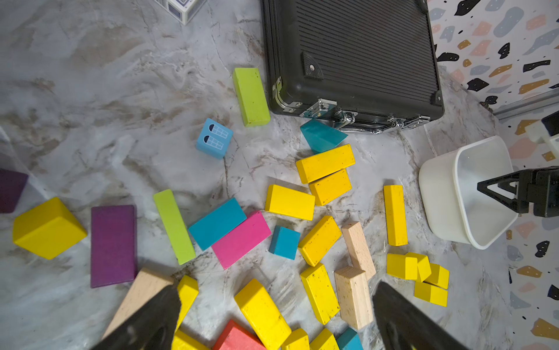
how far to strafe and how far to raise or lower to aim at the yellow block located at (259, 309)
Answer in a sentence.
I'd say 1.7 centimetres to the left and 10.2 centimetres down.
how far to strafe and how far to raise or lower to aim at the light-blue cube located at (214, 139)
Answer in a sentence.
I'd say 6.3 centimetres to the left and 3.4 centimetres up.
how far to strafe and how far to raise or lower to aim at the red block located at (235, 338)
Answer in a sentence.
I'd say 4.0 centimetres to the left and 12.7 centimetres down.
Is the gripper currently to the right of the yellow bar located at (329, 162), so that it must move left? True or false?
false
Guess how far the light-blue cube located at (214, 139) is from the lens. Tell me briefly.
Approximately 19.8 centimetres.
